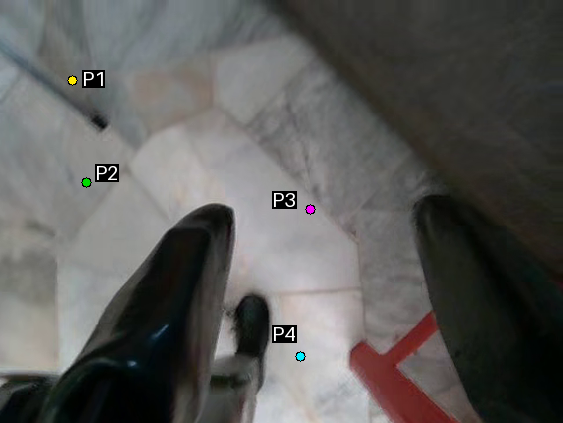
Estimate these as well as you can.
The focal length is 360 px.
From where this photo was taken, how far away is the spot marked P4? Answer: 723 millimeters
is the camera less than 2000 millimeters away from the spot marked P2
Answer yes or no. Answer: Yes
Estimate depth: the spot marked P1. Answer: 784 millimeters
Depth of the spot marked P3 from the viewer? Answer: 740 millimeters
